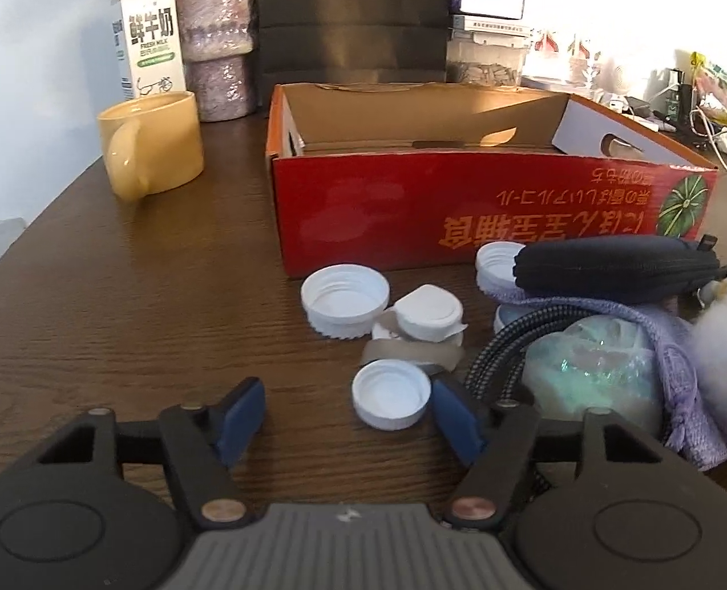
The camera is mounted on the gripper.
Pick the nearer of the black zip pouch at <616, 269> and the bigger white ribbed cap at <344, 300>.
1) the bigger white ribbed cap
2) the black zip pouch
2
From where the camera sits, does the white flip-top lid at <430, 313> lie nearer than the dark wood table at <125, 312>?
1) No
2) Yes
2
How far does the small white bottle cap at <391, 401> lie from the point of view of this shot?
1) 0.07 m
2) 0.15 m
2
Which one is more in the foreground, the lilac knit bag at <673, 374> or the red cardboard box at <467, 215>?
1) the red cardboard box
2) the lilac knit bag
2
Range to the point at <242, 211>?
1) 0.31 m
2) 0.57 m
1
